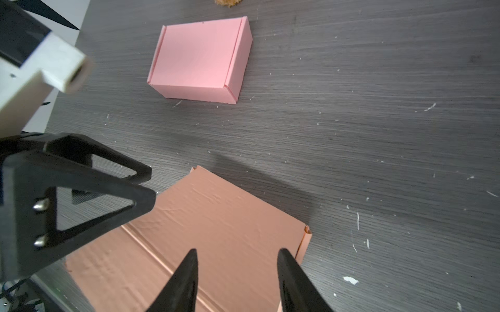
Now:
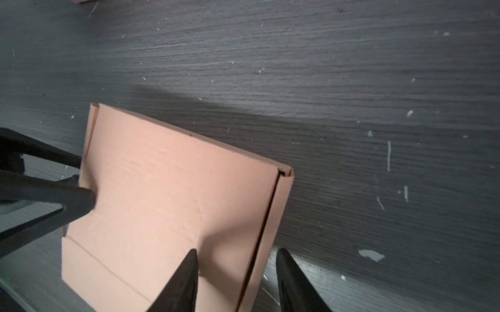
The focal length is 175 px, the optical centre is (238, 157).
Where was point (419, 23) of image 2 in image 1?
[369, 153]
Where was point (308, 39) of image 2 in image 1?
[314, 150]
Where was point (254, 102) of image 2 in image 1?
[281, 179]
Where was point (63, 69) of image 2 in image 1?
[147, 135]
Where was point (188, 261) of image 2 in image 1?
on the gripper
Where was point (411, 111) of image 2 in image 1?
[368, 198]
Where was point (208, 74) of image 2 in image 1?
[253, 157]
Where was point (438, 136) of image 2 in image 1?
[382, 213]
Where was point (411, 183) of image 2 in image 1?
[370, 237]
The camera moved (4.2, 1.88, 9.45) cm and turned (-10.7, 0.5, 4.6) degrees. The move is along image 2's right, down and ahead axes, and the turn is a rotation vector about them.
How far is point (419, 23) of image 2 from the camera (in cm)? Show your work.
Match in image 1: (369, 153)
Lens distortion: small, but non-square pixels can throw off triangulation
Depth ~ 9.8 cm
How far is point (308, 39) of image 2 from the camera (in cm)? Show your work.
Match in image 1: (314, 150)
Lens distortion: small, but non-square pixels can throw off triangulation
Depth ~ 11.8 cm
